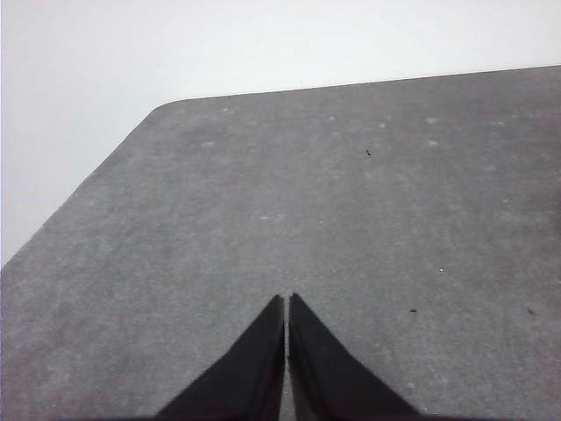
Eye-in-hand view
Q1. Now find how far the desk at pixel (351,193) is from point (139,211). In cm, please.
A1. 21.6 cm

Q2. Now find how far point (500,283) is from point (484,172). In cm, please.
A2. 16.2 cm

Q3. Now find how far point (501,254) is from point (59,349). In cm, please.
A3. 32.1 cm

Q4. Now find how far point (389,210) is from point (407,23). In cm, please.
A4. 41.2 cm

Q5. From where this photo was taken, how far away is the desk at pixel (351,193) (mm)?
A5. 395 mm

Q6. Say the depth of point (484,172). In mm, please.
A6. 402 mm

